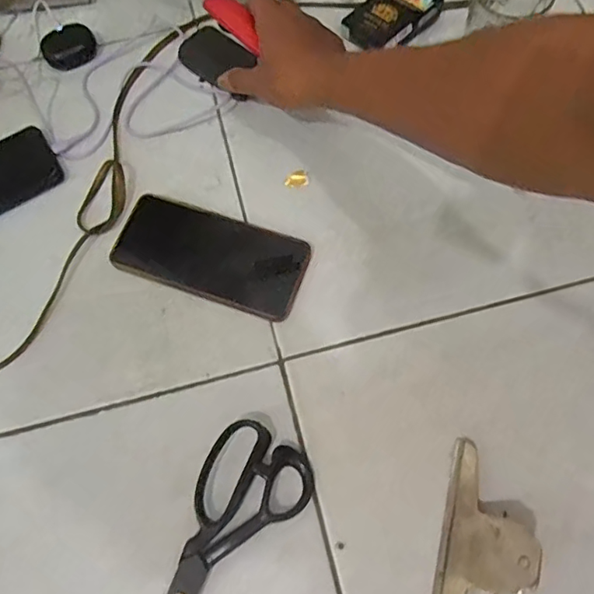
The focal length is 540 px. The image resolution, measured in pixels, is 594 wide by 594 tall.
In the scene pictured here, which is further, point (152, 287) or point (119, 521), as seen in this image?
point (152, 287)

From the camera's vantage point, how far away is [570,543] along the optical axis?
386mm

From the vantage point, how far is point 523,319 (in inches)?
17.76

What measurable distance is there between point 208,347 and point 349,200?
7.24 inches

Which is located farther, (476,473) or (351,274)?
(351,274)

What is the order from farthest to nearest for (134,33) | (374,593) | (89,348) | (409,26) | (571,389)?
(134,33) → (409,26) → (89,348) → (571,389) → (374,593)

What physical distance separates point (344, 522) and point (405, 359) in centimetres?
13.5

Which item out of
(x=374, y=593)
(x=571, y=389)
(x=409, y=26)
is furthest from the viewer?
(x=409, y=26)

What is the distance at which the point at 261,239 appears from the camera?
485 millimetres

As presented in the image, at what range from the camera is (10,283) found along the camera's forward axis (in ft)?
1.592

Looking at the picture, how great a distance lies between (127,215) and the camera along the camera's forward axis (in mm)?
498

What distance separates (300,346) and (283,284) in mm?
57

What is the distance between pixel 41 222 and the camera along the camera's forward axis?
503 millimetres

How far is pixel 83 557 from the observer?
40.3 cm

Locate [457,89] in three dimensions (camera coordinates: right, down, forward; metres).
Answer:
(0.088, -0.114, 0.297)

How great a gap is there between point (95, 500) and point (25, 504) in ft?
0.178

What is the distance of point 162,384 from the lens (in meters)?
0.453

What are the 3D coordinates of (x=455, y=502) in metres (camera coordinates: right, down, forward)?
(0.114, 0.147, 0.389)

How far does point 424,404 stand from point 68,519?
0.289m

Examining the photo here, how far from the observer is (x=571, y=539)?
38.6 cm

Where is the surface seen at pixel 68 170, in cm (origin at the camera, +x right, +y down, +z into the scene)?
(-22.3, -12.3, 53.0)

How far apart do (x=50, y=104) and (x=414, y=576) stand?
54.8 cm

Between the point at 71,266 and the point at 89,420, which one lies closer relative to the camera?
the point at 89,420
